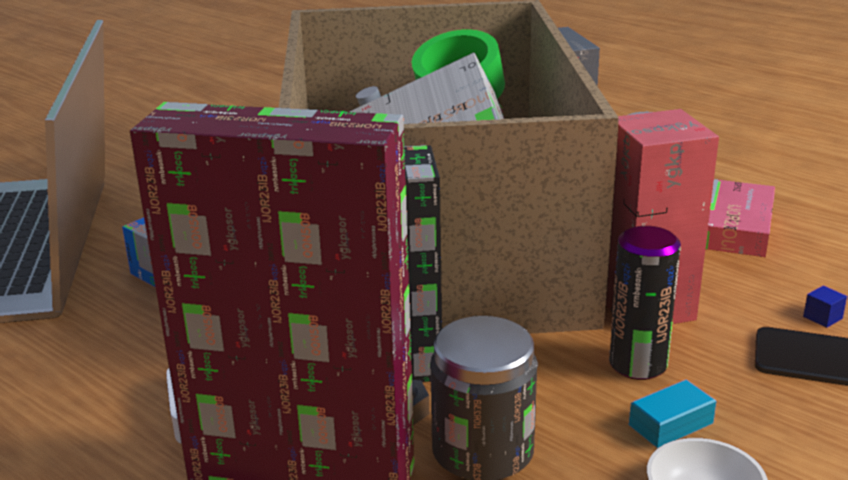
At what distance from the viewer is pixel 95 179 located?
124.3 cm

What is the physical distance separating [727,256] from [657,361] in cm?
26.1

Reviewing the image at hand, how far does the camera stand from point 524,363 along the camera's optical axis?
773 mm

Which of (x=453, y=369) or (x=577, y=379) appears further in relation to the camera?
(x=577, y=379)

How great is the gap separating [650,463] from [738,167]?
25.66 inches

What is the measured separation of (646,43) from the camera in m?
1.817

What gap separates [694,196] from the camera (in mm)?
945

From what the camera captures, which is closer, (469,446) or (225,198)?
(225,198)

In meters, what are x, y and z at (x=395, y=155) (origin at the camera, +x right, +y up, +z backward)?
(-0.019, 0.056, -0.676)

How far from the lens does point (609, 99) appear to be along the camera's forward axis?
157.0 cm

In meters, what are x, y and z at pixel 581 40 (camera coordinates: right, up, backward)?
(0.187, 0.237, -1.219)

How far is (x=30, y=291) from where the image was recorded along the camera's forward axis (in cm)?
106.5

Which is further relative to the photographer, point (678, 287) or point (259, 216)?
point (678, 287)

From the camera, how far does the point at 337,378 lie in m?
0.737

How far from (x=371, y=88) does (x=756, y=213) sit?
456 mm

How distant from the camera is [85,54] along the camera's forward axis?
1119 mm

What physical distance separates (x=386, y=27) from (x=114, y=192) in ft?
1.332

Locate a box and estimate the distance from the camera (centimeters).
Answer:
(281,288), 71.0 centimeters
